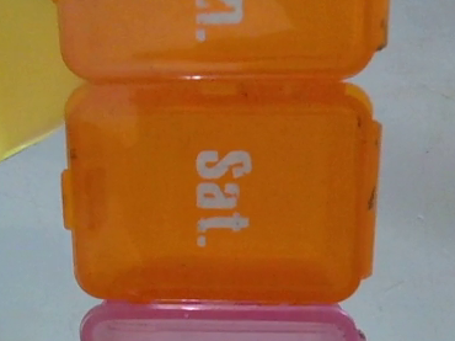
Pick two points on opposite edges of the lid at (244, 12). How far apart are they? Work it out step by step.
Real size ≈ 4.0 cm
Edges: (58, 12), (386, 12)
Apparent size = 386 - 58 = 328 px
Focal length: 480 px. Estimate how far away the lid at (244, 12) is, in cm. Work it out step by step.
Distance = focal length * real size / apparent size = 480 * 4.0 / 328 = 5.9 cm
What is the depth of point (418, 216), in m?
0.18
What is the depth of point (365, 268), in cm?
6.3
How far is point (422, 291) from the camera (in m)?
0.17
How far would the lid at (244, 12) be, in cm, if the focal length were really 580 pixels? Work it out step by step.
Distance = focal length * real size / apparent size = 580 * 4.0 / 328 = 7.1 cm
